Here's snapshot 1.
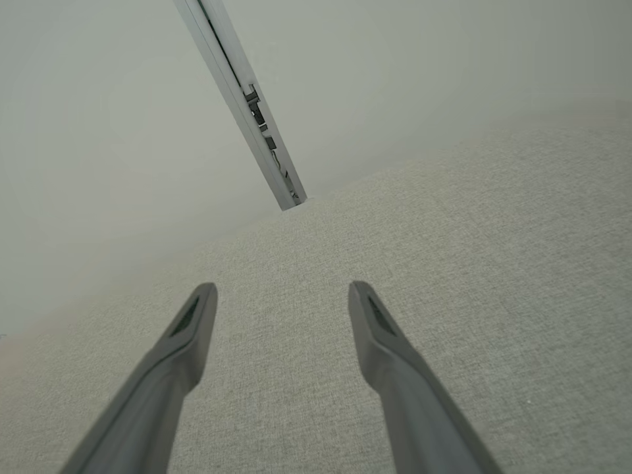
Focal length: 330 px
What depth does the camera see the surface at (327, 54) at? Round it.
The distance from the camera to the surface at (327, 54) is 0.61m.
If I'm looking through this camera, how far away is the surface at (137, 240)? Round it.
Seen from the camera, the surface at (137, 240) lies at a depth of 0.75m.
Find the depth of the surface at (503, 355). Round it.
From where the picture was taken, the surface at (503, 355) is about 0.18m away.
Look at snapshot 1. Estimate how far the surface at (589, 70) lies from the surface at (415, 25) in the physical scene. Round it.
The real-world distance between the surface at (415, 25) and the surface at (589, 70) is approximately 0.34m.
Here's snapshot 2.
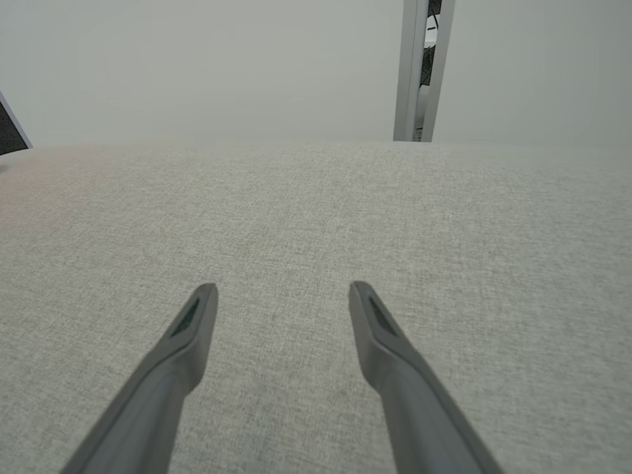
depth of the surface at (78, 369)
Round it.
The surface at (78, 369) sits 0.13m from the camera.
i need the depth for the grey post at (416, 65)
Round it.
The grey post at (416, 65) has a depth from the camera of 0.55m.
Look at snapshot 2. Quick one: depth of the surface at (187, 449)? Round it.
The surface at (187, 449) lies at roughly 0.10m from the camera.
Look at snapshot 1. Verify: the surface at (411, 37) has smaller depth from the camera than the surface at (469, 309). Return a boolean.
False
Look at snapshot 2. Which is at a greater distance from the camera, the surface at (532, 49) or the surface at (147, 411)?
In terms of distance to the camera, between the surface at (532, 49) and the surface at (147, 411) the larger belongs to the surface at (532, 49).
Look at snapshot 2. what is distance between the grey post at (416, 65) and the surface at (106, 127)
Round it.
The surface at (106, 127) lies at a distance from the grey post at (416, 65) of about 0.69m.
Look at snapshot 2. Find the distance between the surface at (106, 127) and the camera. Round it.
The depth of the surface at (106, 127) is 0.75m.
